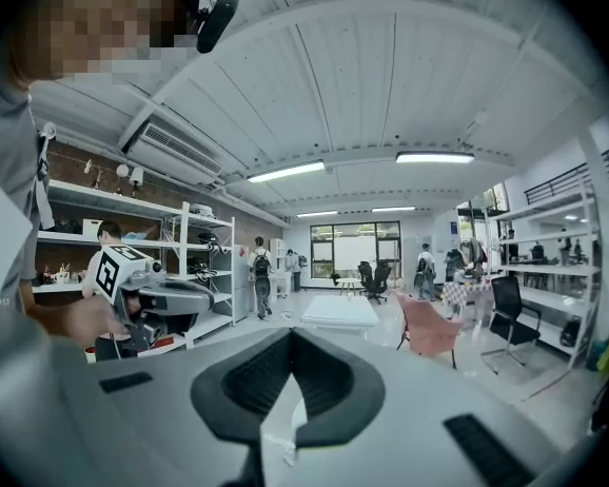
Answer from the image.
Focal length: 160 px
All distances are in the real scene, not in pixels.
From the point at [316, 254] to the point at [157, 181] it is 187.2 in.
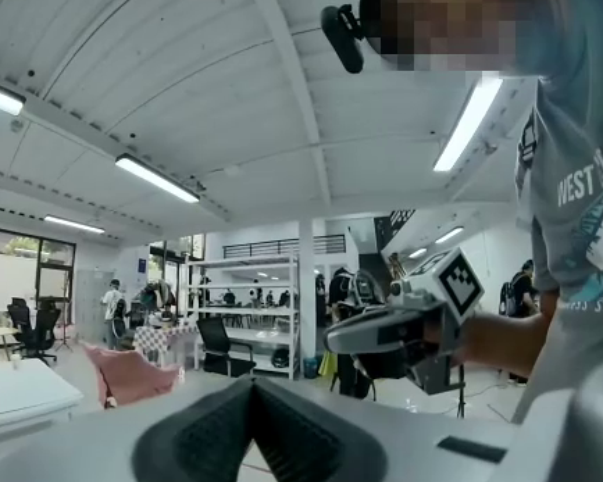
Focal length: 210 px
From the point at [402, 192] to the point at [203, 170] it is 117.2 in.
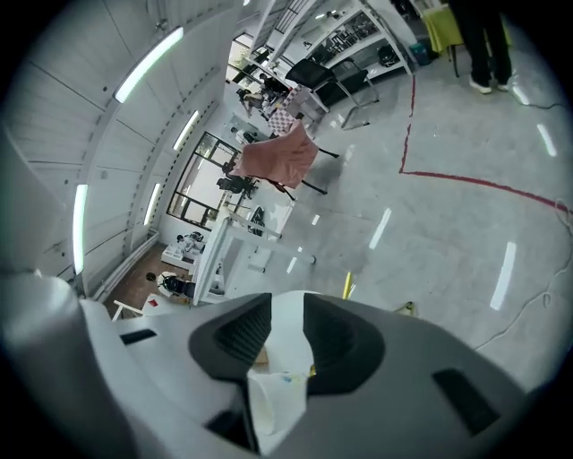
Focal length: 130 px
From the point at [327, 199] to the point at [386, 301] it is 37.2 in.
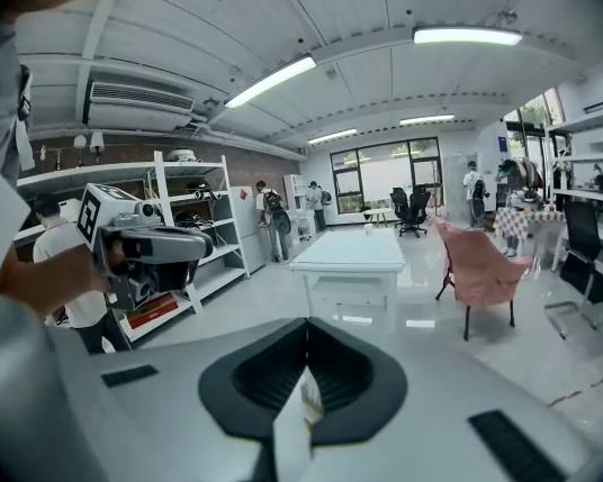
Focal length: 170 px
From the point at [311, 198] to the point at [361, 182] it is 65.4 in.
